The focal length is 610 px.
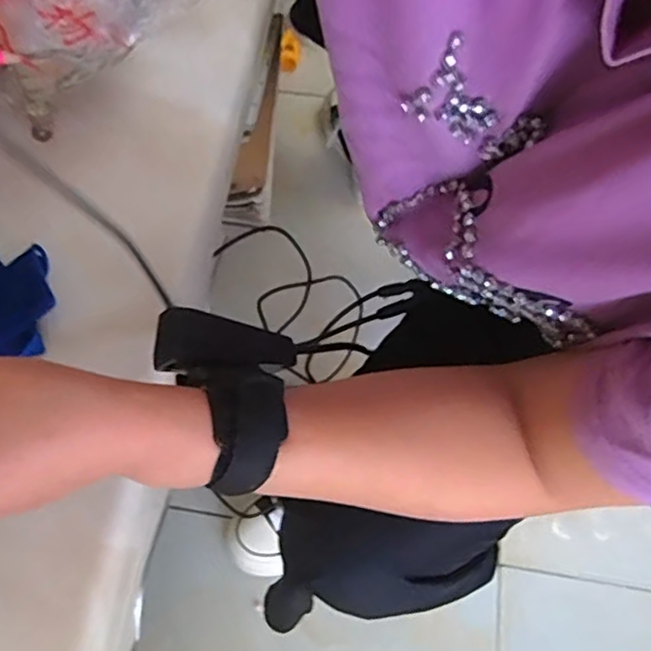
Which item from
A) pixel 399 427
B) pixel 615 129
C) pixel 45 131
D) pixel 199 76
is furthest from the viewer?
pixel 199 76

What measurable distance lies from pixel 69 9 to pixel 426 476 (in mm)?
321

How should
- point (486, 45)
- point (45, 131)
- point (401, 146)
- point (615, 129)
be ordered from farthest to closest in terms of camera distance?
point (45, 131) > point (401, 146) > point (486, 45) > point (615, 129)

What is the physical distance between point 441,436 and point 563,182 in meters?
0.116

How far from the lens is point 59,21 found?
0.359 meters

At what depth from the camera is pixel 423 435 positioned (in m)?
0.285

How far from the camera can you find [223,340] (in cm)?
31.0

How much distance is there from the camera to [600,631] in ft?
2.498

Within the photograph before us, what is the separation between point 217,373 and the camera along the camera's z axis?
0.303 m

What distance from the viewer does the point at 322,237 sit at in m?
1.082

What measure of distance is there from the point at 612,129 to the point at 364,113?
10.8 centimetres

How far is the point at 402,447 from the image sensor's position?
28.2cm

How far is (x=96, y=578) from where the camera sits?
317 millimetres

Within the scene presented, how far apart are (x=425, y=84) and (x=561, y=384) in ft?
0.497

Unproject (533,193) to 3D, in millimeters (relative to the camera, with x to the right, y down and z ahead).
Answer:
(80, -49, 259)

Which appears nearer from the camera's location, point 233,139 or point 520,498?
point 520,498

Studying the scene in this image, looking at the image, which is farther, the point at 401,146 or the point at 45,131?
the point at 45,131

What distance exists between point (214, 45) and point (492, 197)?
355 mm

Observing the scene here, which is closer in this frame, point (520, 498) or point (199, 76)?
point (520, 498)

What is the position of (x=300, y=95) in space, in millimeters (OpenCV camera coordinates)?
(-53, -415, 1191)

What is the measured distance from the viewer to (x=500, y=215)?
0.924ft

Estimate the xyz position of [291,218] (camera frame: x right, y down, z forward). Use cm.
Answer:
(-6.4, -17.9, 108.9)

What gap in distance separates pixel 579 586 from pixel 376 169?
2.214 ft
